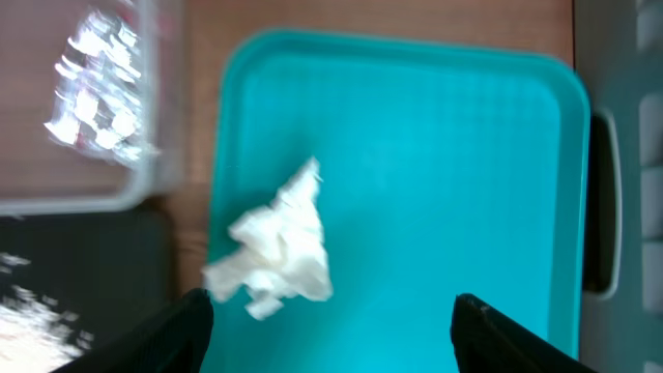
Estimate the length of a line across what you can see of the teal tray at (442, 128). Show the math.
Real size ≈ 30.4 cm
Opposite edges: (212, 200), (584, 218)
Apparent size = sqrt((584 - 212)^2 + (218 - 200)^2) = 372 px
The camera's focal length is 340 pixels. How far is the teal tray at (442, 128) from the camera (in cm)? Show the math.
Depth = focal length * real size / apparent size = 340 * 30.4 / 372 = 27.8 cm
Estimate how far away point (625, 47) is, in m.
0.25
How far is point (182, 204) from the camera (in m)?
0.27
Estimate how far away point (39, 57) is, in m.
0.27
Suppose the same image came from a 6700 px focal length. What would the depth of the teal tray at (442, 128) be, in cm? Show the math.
Depth = focal length * real size / apparent size = 6700 * 30.4 / 372 = 547.5 cm
